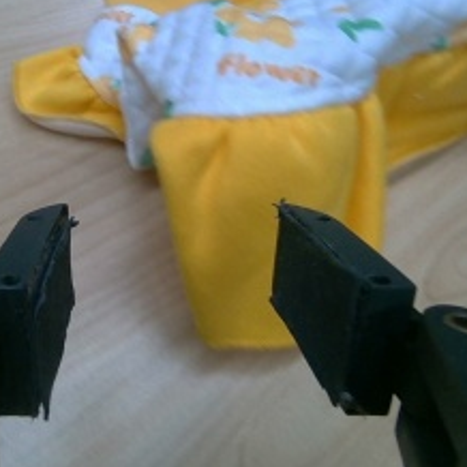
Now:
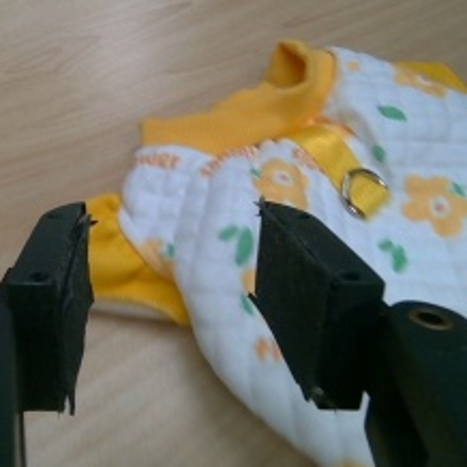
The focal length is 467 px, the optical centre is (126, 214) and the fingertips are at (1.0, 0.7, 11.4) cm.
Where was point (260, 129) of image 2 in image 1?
out of view
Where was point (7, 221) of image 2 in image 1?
out of view
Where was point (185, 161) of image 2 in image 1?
[139, 17]
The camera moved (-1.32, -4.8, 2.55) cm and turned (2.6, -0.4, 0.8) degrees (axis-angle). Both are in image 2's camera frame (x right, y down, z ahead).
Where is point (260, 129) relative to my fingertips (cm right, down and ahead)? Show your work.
In image 1: out of view, so can't triangulate
Depth by eye ~ 20.9 cm
Right of the camera = (x - centre x) * depth / focal length = (260 - 126) * 20.9 / 467 = 6.0 cm
Down from the camera = (y - centre y) * depth / focal length = (129 - 214) * 20.9 / 467 = -3.8 cm
Offset = (right, down, depth) - fingertips = (6.0, -3.8, 20.9) - (1.0, 0.7, 11.4) = (5.0, -4.5, 9.5) cm
Would the fingertips close on that exact spot? no
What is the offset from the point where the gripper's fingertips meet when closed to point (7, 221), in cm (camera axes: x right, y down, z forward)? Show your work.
In image 1: out of view, so can't triangulate
Depth by eye ~ 20.2 cm
Right of the camera = (x - centre x) * depth / focal length = (7 - 126) * 20.2 / 467 = -5.1 cm
Down from the camera = (y - centre y) * depth / focal length = (221 - 214) * 20.2 / 467 = 0.3 cm
Offset = (right, down, depth) - fingertips = (-5.1, 0.3, 20.2) - (1.0, 0.7, 11.4) = (-6.1, -0.4, 8.8) cm
Would the fingertips close on that exact spot? no
